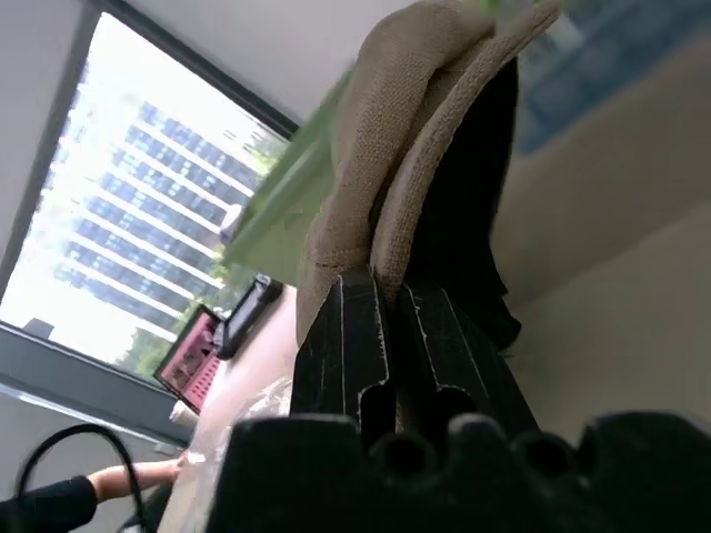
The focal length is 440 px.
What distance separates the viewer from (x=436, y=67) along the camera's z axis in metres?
0.119

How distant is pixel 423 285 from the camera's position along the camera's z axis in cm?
8.8

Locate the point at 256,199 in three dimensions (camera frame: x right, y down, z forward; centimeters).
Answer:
(-10.5, -7.6, 49.2)

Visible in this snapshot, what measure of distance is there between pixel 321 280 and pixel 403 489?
74 millimetres

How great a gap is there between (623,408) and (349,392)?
0.400 ft

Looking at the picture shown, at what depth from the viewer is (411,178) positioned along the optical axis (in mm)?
98

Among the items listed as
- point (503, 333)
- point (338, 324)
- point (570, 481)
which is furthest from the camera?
point (503, 333)

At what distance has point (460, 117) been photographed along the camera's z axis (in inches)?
3.99

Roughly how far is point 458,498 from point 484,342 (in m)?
0.028

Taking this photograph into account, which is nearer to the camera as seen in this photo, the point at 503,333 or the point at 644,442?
the point at 644,442

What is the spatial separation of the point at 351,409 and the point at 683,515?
3.9 centimetres

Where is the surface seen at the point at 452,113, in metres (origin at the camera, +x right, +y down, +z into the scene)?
(0.024, -0.035, 0.101)

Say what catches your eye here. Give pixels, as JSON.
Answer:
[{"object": "fabric", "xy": [412, 143]}]

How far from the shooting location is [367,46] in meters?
0.131

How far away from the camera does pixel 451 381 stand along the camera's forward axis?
0.064 meters

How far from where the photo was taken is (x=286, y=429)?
0.059 meters

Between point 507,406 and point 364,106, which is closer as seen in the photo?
point 507,406

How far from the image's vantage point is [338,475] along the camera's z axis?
52 millimetres
